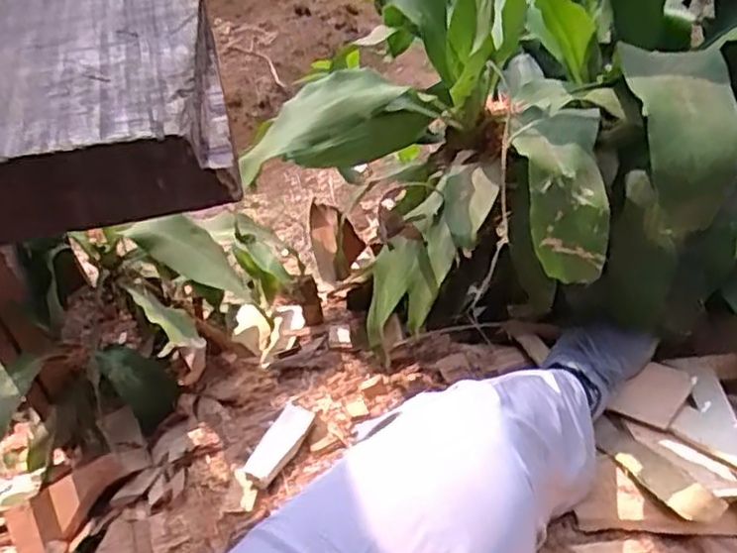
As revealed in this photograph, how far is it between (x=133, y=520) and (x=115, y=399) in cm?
25.4

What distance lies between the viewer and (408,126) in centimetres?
91.2

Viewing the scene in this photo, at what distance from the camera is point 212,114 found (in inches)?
8.14

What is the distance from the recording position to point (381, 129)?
893 mm

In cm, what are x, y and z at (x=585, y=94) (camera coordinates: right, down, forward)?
(26.2, -21.9, 84.4)

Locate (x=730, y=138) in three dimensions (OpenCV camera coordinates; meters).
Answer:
(0.328, -0.125, 0.633)

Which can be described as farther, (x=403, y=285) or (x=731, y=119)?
(x=403, y=285)

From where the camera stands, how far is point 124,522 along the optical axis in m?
0.907

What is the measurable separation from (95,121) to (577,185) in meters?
0.572

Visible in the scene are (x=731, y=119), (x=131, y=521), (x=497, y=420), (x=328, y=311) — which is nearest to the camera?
(x=497, y=420)

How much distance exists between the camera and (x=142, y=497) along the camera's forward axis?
3.046 ft

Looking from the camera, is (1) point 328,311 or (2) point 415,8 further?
(1) point 328,311

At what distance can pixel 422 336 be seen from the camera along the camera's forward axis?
3.386ft

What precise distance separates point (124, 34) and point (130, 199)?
0.065m

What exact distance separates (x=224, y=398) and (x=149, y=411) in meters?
0.115

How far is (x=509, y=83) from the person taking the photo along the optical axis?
0.909m

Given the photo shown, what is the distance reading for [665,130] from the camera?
0.641 m

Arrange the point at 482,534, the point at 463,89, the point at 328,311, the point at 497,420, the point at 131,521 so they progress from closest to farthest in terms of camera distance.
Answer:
the point at 482,534, the point at 497,420, the point at 463,89, the point at 131,521, the point at 328,311

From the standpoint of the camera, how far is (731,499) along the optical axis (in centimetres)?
81.2

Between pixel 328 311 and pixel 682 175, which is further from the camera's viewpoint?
pixel 328 311

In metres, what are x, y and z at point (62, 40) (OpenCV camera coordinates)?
(-0.095, -0.073, 0.216)

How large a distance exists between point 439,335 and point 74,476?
0.544 m

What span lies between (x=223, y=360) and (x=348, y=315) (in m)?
0.202
